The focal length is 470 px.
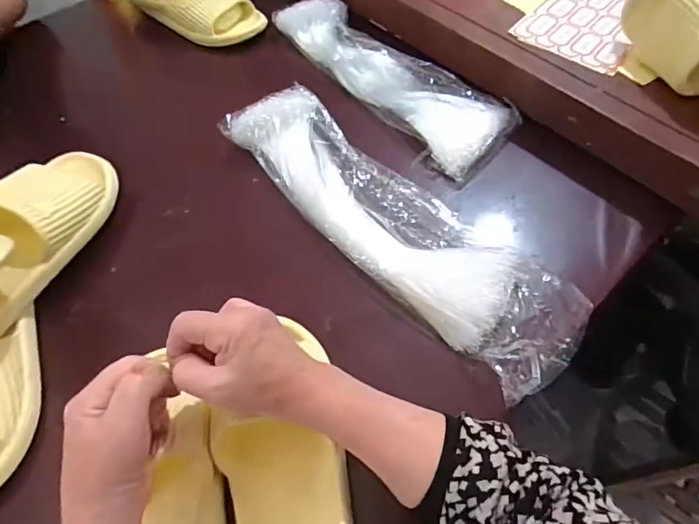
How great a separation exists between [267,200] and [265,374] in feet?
0.982

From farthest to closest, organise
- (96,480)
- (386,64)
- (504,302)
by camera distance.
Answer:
(386,64) → (504,302) → (96,480)

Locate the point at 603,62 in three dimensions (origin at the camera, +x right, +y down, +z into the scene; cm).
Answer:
(32.7, -25.8, 55.2)

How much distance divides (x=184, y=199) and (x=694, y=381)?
2.432ft

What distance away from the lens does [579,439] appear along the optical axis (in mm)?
1148

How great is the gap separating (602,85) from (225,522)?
0.608 meters

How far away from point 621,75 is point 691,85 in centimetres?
8.0

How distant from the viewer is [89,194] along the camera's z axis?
0.563m

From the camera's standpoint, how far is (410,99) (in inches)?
24.83

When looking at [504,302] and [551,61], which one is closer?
[504,302]

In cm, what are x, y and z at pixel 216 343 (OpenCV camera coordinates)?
(-9.0, 5.6, 34.7)

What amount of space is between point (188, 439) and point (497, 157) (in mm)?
465

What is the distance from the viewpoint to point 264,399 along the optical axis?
348 millimetres

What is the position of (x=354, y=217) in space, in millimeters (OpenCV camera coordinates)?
(9, -52, 536)

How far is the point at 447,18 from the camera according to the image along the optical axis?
632mm

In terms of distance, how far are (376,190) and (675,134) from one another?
1.137ft

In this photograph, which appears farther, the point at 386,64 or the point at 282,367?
the point at 386,64

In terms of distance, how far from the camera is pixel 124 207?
1.948 feet

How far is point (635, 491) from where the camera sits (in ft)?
3.234

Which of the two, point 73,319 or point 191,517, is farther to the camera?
point 73,319

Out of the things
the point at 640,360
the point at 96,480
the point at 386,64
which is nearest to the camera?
the point at 96,480

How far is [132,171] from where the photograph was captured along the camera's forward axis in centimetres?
61.9

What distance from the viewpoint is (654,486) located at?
95.3 centimetres
